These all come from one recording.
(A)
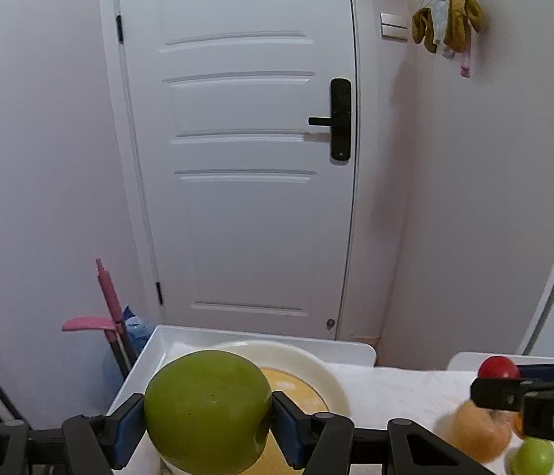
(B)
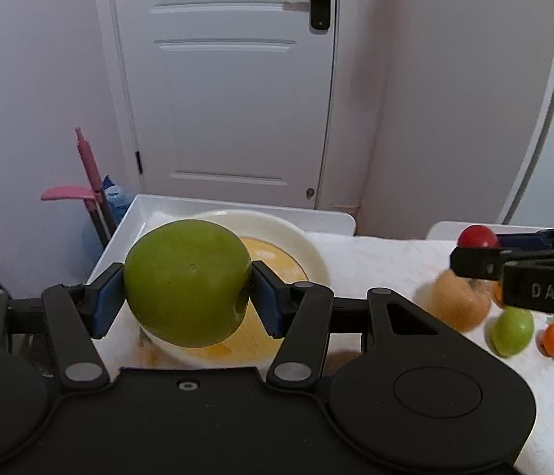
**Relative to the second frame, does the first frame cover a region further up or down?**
up

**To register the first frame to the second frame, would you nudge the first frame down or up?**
up

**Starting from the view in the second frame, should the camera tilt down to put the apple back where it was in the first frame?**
no

